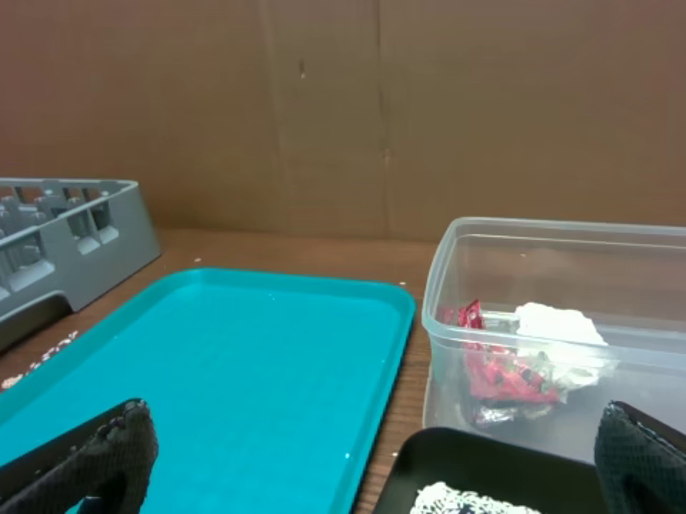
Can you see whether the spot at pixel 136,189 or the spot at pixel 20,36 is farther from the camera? Comparing the spot at pixel 136,189 with the spot at pixel 20,36, the object at greater depth is the spot at pixel 20,36.
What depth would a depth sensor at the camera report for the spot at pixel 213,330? The spot at pixel 213,330 lies at roughly 46.8 centimetres from the camera.
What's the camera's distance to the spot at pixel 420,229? Looking through the camera, the spot at pixel 420,229 is about 62.7 centimetres away.
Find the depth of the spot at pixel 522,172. Measured from the camera, the spot at pixel 522,172 is 54.9 centimetres away.
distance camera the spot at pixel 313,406 Measured from the camera, the spot at pixel 313,406 is 36.0 centimetres away.
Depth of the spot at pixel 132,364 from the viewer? Seen from the camera, the spot at pixel 132,364 lies at a depth of 42.8 centimetres.
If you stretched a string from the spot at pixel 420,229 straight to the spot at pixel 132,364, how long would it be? Going straight from the spot at pixel 420,229 to the spot at pixel 132,364 covers 38.0 centimetres.
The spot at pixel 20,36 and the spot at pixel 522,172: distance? The distance from the spot at pixel 20,36 to the spot at pixel 522,172 is 73.3 centimetres.
